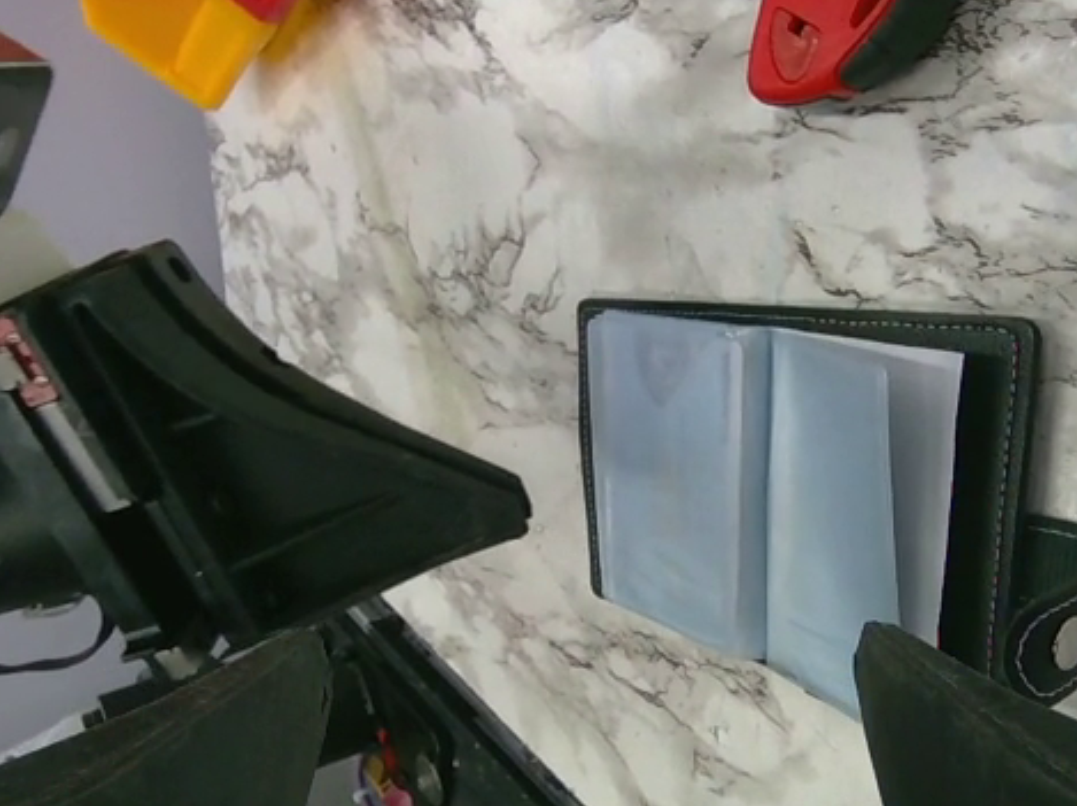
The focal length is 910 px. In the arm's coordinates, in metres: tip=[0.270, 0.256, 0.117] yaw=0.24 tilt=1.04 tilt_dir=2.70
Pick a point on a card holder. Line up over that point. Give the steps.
Card holder: pixel (1057, 561)
Going straight down, the gripper lands at: (909, 544)
Gap right in the image ≈ 0.026 m
Gap up in the image ≈ 0.000 m
Image right, in the arm's axes = (cos(yaw), sin(yaw)) = (cos(0.24), sin(0.24)) = (0.971, 0.238)
Image up, in the arm's axes = (-sin(yaw), cos(yaw)) = (-0.238, 0.971)
Move = gap right * image right + gap up * image up = 0.026 * (0.971, 0.238) + 0.000 * (-0.238, 0.971) = (0.025, 0.006) m
Target = tip + move = (0.270, 0.256) + (0.025, 0.006) = (0.295, 0.262) m
Distance to move = sqrt(0.025^2 + 0.006^2) = 0.026 m
Lined up before moving (within 0.02 m)? 0.026 >= 0.02, so no
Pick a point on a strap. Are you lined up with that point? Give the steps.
Strap: pixel (1057, 641)
Going straight down, the gripper lands at: (909, 544)
Gap right in the image ≈ 0.039 m
Gap up in the image ≈ -0.008 m
Image right, in the arm's axes = (cos(yaw), sin(yaw)) = (cos(0.24), sin(0.24)) = (0.971, 0.238)
Image up, in the arm's axes = (-sin(yaw), cos(yaw)) = (-0.238, 0.971)
Move = gap right * image right + gap up * image up = 0.039 * (0.971, 0.238) + (-0.008) * (-0.238, 0.971) = (0.040, 0.002) m
Target = tip + move = (0.270, 0.256) + (0.040, 0.002) = (0.310, 0.258) m
Distance to move = sqrt(0.040^2 + 0.002^2) = 0.040 m
Lined up (within 0.02 m)? 0.040 >= 0.02, so no
